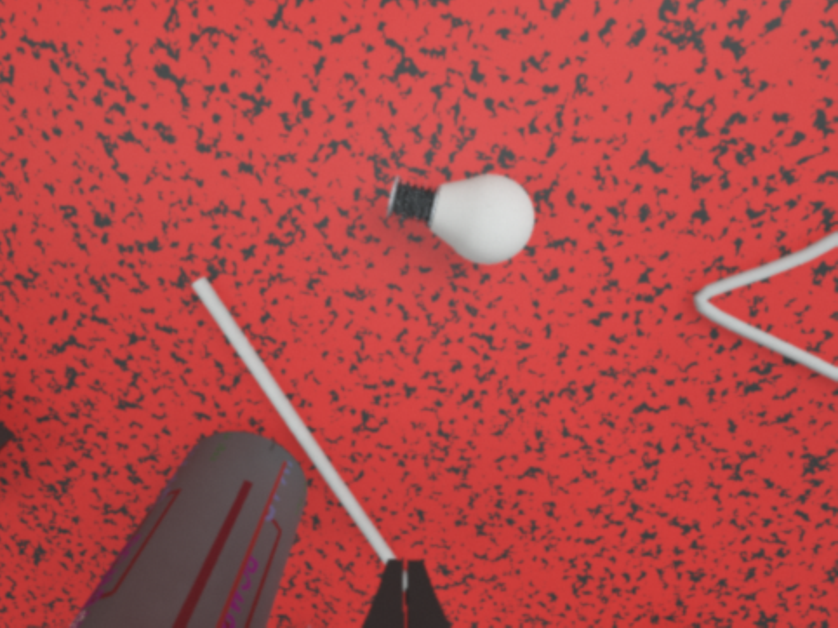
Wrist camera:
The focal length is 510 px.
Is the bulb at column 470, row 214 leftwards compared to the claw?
no
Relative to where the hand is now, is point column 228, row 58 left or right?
left
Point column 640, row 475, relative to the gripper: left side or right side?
right
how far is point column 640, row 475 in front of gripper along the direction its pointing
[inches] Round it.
3 in
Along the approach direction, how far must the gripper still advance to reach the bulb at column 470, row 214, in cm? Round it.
6 cm
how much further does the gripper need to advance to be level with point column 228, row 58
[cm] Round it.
9 cm
